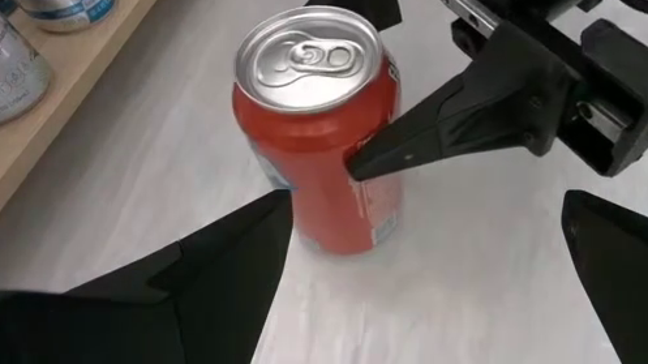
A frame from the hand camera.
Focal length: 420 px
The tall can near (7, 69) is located 9.3in from the end effector's fingertips.
